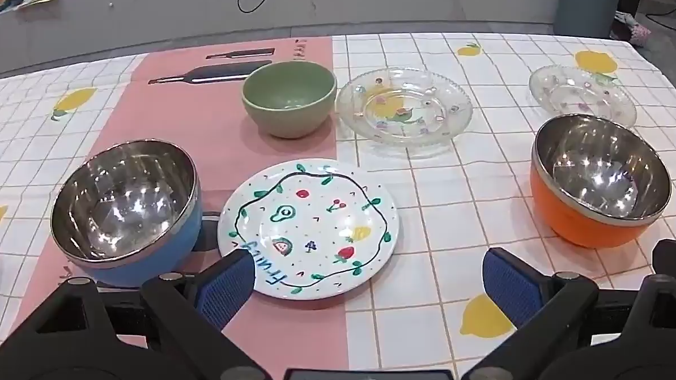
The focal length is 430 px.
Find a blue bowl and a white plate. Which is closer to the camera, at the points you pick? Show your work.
Blue bowl: at (126, 209), depth ≈ 29.4 cm
White plate: at (310, 226), depth ≈ 32.8 cm
Compare the depths: 29.4 < 32.8
Closer to the camera: blue bowl
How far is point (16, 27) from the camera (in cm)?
133.2
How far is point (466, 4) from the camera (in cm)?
153.2
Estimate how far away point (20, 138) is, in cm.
42.7
